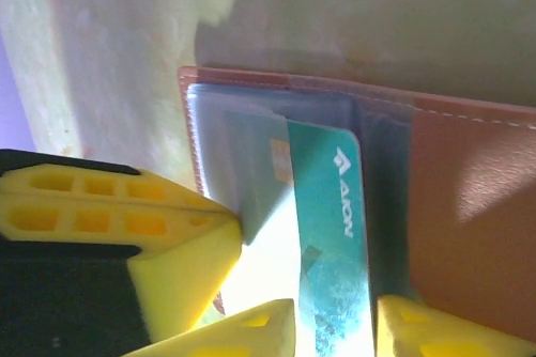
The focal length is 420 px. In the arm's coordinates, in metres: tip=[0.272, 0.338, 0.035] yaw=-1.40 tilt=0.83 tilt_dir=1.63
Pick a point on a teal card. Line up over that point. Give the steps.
Teal card: at (331, 217)
Where the gripper would land: (356, 301)
Gap right in the image ≈ -0.009 m
Gap up in the image ≈ 0.019 m
Image right, in the arm's axes = (cos(yaw), sin(yaw)) = (cos(-1.40), sin(-1.40)) = (0.170, -0.985)
Image up, in the arm's axes = (-sin(yaw), cos(yaw)) = (0.985, 0.170)
Move = gap right * image right + gap up * image up = -0.009 * (0.170, -0.985) + 0.019 * (0.985, 0.170) = (0.017, 0.012) m
Goal = tip + move = (0.272, 0.338) + (0.017, 0.012) = (0.289, 0.350) m
Length of the move = sqrt(0.017^2 + 0.012^2) = 0.021 m
Lined up before moving (within 0.02 m)? 0.021 >= 0.02, so no
